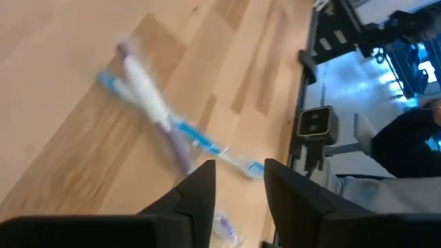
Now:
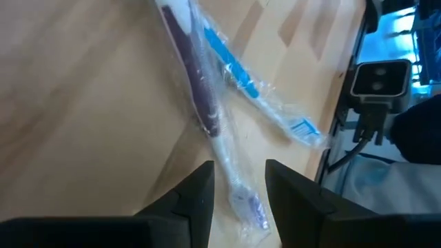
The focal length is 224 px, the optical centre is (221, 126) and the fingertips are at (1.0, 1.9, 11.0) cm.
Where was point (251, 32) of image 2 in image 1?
[210, 114]
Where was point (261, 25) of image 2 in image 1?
[217, 107]
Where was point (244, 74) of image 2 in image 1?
[208, 141]
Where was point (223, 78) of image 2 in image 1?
[194, 148]
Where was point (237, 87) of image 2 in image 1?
[204, 150]
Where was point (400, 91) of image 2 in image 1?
[326, 130]
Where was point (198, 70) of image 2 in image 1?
[178, 148]
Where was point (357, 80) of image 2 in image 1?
[301, 124]
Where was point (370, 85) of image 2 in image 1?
[309, 127]
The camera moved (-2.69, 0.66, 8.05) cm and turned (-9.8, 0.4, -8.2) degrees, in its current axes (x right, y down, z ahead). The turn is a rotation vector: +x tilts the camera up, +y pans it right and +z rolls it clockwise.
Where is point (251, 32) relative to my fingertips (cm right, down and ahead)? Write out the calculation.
In image 1: (210, 114)
Lens distortion: small
Corrected for the turn = (210, 114) rotated by (9.8, -0.4, 8.2) degrees = (213, 73)
Parallax in y = 73 - 32 = 41 px
Pixels from centre = 73 - 126 = -53 px
Depth = (focal length · move down - pixels from centre · move ahead) / parallax = (224 · 0.66 - (-53) · 8.05) / 41 = (147.84 - (-426.65)) / 41 = 574.49 / 41 = 14.0 cm
Right of the camera = (x - centre x) · depth / focal length = (251 - 221) · 14.0 / 224 = 1.9 cm
Down from the camera = (y - centre y) · depth / focal length = (32 - 126) · 14.0 / 224 = -5.9 cm
From the fingertips = (right, down, depth) - fingertips = (1.9, -5.9, 14.0) - (1.0, 1.9, 11.0) = (0.9, -7.8, 3.0) cm
If I closed now, would that point be between the fingertips? no
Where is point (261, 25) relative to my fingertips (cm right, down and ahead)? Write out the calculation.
In image 1: (217, 107)
Lens distortion: small
Corrected for the turn = (217, 107) rotated by (9.8, -0.4, 8.2) degrees = (221, 67)
Parallax in y = 67 - 25 = 42 px
Pixels from centre = 67 - 126 = -59 px
Depth = (focal length · move down - pixels from centre · move ahead) / parallax = (224 · 0.66 - (-59) · 8.05) / 42 = (147.84 - (-474.95)) / 42 = 622.79 / 42 = 14.8 cm
Right of the camera = (x - centre x) · depth / focal length = (261 - 221) · 14.8 / 224 = 2.6 cm
Down from the camera = (y - centre y) · depth / focal length = (25 - 126) · 14.8 / 224 = -6.7 cm
From the fingertips = (right, down, depth) - fingertips = (2.6, -6.7, 14.8) - (1.0, 1.9, 11.0) = (1.6, -8.6, 3.8) cm
If I closed now, would that point be between the fingertips? no
